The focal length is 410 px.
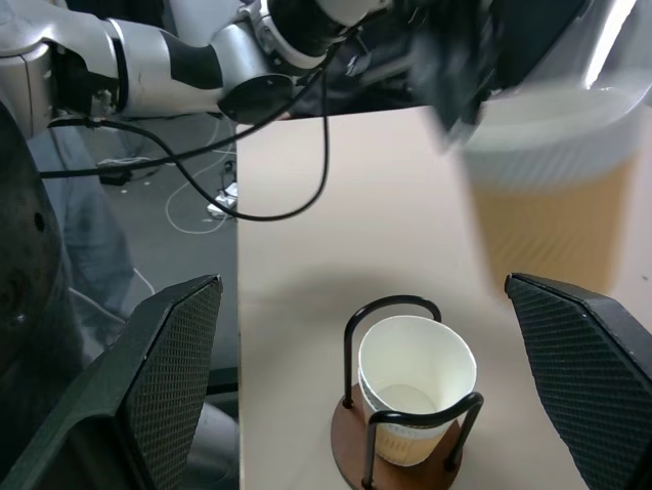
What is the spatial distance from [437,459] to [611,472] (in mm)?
255

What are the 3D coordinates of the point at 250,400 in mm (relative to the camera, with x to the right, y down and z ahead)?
(-64, 131, 340)

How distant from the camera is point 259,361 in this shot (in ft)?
1.205

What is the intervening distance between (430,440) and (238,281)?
0.267 meters

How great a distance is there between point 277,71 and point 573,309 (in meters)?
0.302

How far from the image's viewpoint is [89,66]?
0.897 feet

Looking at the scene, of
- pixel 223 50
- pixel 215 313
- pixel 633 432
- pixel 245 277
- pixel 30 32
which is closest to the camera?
pixel 633 432

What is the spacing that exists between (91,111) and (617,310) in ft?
1.092

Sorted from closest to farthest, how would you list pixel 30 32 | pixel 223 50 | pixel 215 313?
pixel 215 313, pixel 30 32, pixel 223 50

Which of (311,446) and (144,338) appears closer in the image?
(144,338)

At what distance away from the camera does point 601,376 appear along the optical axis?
0.068 meters

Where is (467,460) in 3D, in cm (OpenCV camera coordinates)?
(10.2, 15.6, 29.1)

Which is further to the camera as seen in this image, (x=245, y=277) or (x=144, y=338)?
(x=245, y=277)

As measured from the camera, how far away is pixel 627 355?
6.4 centimetres

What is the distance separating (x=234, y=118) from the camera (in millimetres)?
361

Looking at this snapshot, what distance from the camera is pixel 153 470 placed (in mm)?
63

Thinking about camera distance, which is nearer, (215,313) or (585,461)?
(585,461)

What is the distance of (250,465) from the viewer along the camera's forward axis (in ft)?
0.991

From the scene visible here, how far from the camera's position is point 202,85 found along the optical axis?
328 mm

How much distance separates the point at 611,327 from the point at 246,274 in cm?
40.7

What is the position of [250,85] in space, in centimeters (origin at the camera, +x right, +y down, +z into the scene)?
(-6.2, -13.0, 32.8)

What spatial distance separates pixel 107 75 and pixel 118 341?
0.933 feet

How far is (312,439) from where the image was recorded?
312 millimetres
